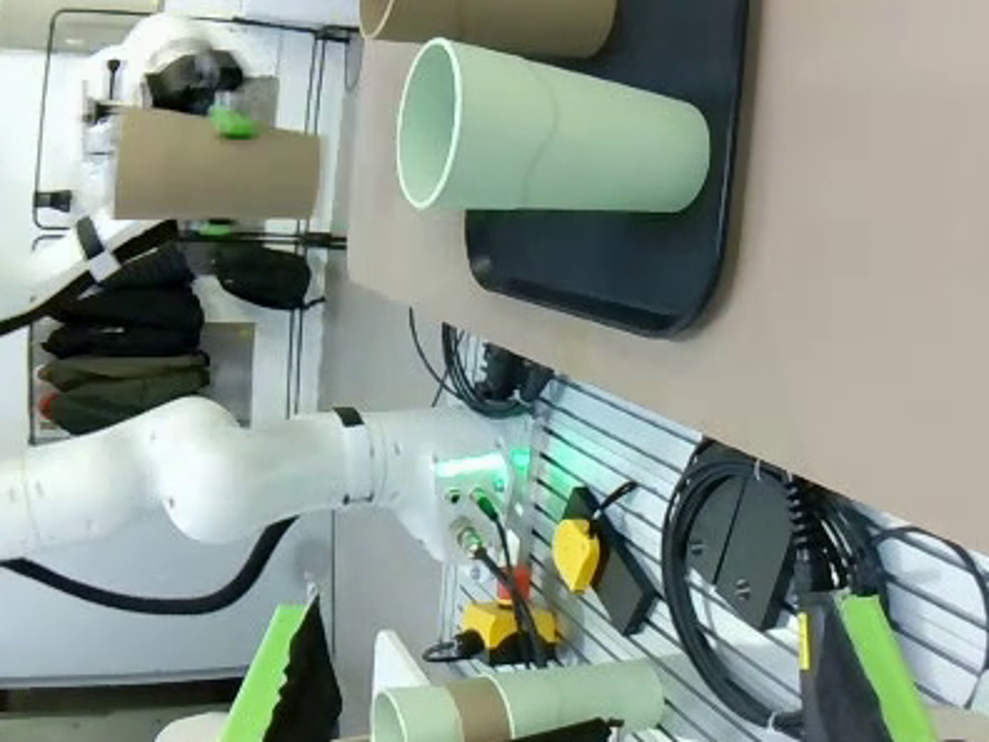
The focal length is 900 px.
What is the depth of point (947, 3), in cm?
34.6
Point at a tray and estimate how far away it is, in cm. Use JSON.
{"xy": [625, 271], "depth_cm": 57.3}
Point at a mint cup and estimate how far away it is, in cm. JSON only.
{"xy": [503, 133], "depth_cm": 42.4}
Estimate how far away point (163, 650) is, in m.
4.136
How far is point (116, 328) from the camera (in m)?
3.540
